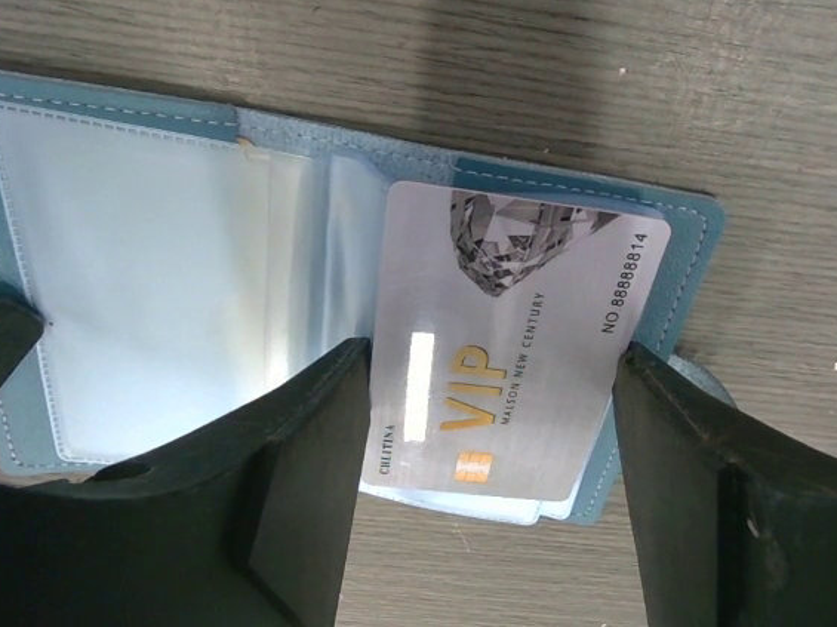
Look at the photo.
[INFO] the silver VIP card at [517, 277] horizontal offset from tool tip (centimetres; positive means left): -0.6
